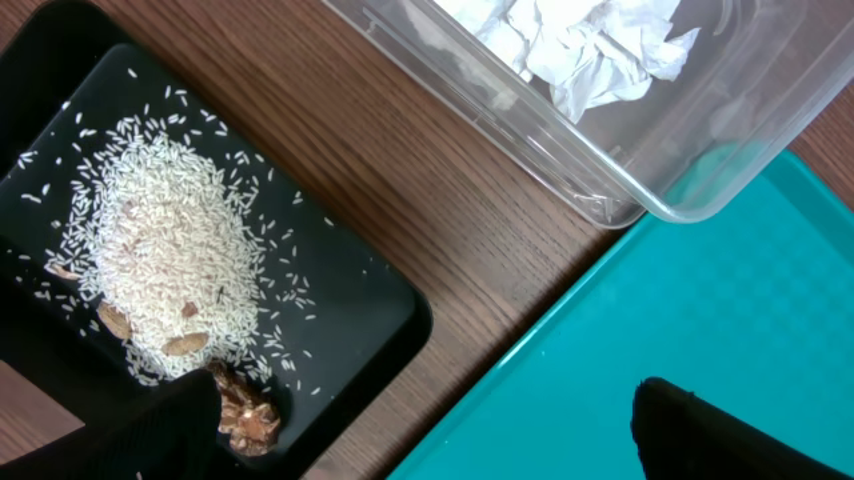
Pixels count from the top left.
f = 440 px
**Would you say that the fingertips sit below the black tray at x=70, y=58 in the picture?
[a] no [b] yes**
b

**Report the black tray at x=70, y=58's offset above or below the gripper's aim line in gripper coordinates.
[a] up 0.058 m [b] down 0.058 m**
a

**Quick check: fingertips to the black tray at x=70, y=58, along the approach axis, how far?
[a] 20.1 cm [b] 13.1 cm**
a

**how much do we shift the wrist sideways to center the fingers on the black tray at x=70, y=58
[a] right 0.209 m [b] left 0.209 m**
b

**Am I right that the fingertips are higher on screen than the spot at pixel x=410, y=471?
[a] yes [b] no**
a

